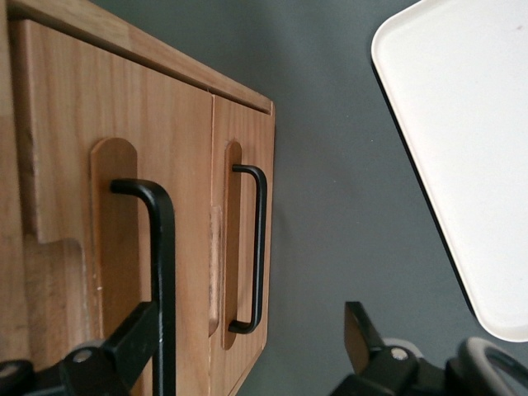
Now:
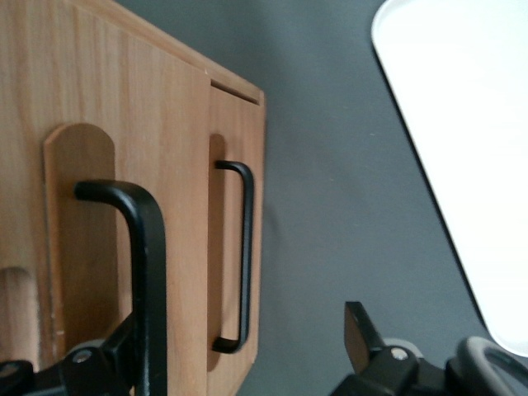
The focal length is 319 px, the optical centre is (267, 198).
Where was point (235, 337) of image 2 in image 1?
[248, 320]
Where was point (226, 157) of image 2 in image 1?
[242, 162]
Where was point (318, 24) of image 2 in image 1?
[323, 41]
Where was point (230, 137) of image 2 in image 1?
[245, 144]
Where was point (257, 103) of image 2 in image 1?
[268, 113]
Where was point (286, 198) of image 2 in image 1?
[294, 198]
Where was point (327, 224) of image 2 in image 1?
[331, 222]
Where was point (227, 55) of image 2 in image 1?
[240, 69]
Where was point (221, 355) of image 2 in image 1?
[236, 336]
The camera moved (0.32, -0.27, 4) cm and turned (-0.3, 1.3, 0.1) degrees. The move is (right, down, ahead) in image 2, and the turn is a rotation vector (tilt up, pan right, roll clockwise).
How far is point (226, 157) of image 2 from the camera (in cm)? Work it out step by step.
In image 1: (242, 162)
Lens distortion: small
Corrected for the turn = (242, 162) rotated by (0.3, -1.3, -0.1) degrees = (235, 160)
Shift in x = 235 - 226 = 9 px, too small to triangulate
Estimated depth ~ 28.2 cm
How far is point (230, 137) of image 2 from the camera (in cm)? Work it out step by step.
In image 1: (245, 144)
Lens distortion: small
Corrected for the turn = (245, 144) rotated by (0.3, -1.3, -0.1) degrees = (238, 142)
Shift in x = 238 - 230 = 8 px, too small to triangulate
Estimated depth ~ 29.0 cm
